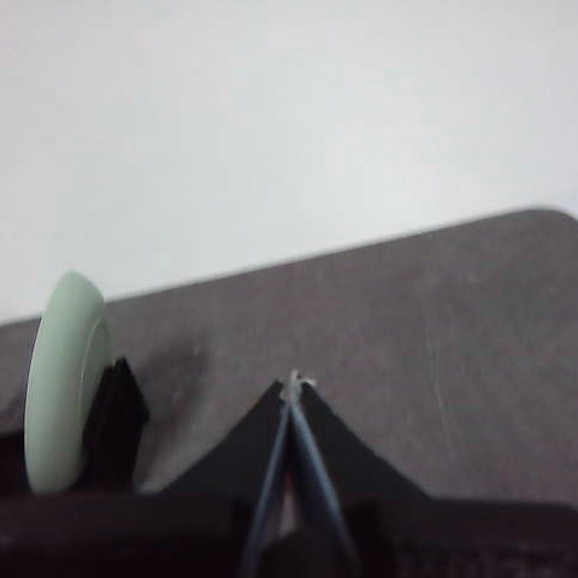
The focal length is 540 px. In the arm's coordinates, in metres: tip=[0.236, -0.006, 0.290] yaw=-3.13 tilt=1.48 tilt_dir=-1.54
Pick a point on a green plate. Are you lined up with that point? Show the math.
Green plate: pixel (64, 379)
Spot straight below the gripper: below the image
Gap right in the image ~ -0.195 m
Gap up in the image ~ 0.220 m
Image right, in the arm's axes = (cos(yaw), sin(yaw)) = (cos(-3.13), sin(-3.13)) = (-1.000, -0.012)
Image up, in the arm's axes = (-sin(yaw), cos(yaw)) = (0.012, -1.000)
Move = gap right * image right + gap up * image up = -0.195 * (-1.000, -0.012) + 0.220 * (0.012, -1.000) = (0.198, -0.218) m
Goal = tip + move = (0.236, -0.006) + (0.198, -0.218) = (0.434, -0.224) m
Distance to move = sqrt(0.198**2 + (-0.218)**2) = 0.294 m
Lined up (within 0.02 m)? 0.294 >= 0.02, so no
